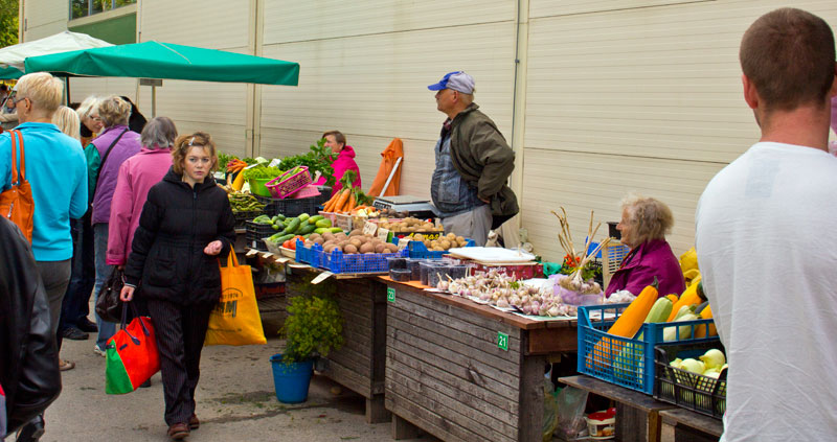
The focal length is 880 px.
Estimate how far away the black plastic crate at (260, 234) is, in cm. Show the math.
Edge pixels: (245, 232), (276, 232)
Physical span ≈ 26.4 cm
Span in the image = 276 - 245 = 31 px
Depth = focal length · physical span / span in the image = 880 · 26.4 / 31 = 749.4 cm
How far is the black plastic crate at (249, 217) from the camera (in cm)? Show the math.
Edge pixels: (233, 216), (264, 213)
Physical span ≈ 29.0 cm
Span in the image = √((264 - 233)² + (216 - 213)²) = 31 px
Depth = focal length · physical span / span in the image = 880 · 29.0 / 31 = 823.2 cm
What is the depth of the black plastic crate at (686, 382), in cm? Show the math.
Edge pixels: (714, 339), (715, 418)
Physical span ≈ 29.6 cm
Span in the image = √((715 - 714)² + (418 - 339)²) = 79 px
Depth = focal length · physical span / span in the image = 880 · 29.6 / 79 = 329.7 cm
